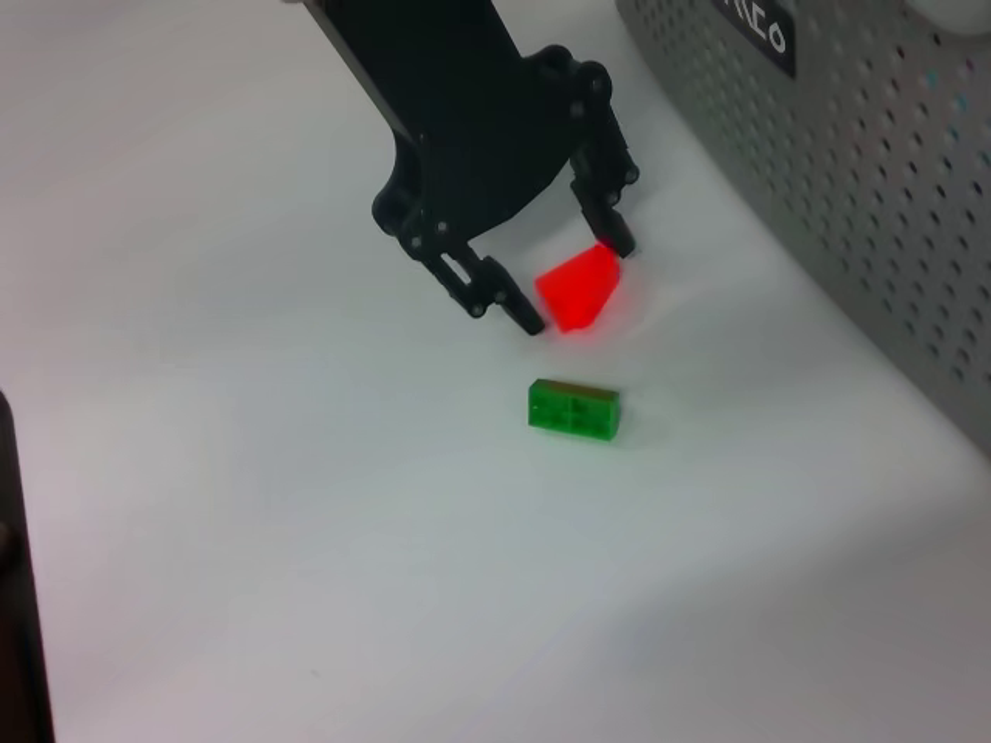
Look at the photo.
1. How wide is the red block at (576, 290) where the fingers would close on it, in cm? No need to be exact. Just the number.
3
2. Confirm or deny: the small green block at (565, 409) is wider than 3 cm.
no
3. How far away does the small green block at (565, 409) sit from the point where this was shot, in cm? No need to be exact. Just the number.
34
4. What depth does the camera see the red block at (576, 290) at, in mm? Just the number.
355
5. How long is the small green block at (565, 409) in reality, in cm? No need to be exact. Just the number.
3
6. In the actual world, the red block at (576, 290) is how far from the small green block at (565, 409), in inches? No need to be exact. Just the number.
2
